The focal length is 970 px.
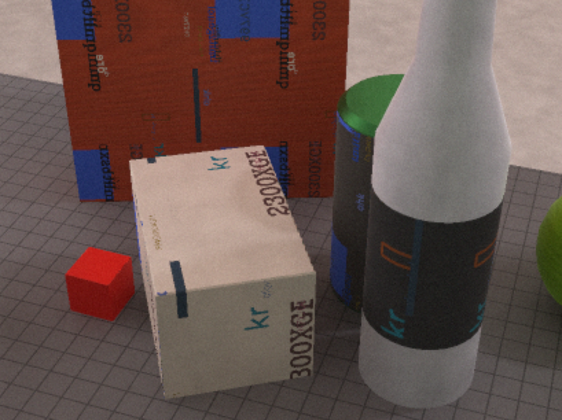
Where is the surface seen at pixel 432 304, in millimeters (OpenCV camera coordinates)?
(69, 43, 441)

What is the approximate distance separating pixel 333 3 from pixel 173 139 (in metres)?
0.13

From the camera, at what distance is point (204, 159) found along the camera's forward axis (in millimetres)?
540

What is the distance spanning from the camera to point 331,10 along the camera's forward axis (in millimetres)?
556

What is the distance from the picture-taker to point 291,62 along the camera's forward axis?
57.4 centimetres

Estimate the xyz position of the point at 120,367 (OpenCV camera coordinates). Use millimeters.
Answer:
(-84, 82, 504)

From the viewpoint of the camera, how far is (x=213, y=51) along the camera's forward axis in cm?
56.7

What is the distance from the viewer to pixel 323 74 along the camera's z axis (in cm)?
57.9

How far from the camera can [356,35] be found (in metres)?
2.51

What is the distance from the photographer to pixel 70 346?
1.695 ft

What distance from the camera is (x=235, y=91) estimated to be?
0.58 m

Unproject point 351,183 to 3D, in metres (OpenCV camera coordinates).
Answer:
(0.036, -0.014, 0.492)

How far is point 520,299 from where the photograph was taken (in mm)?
549
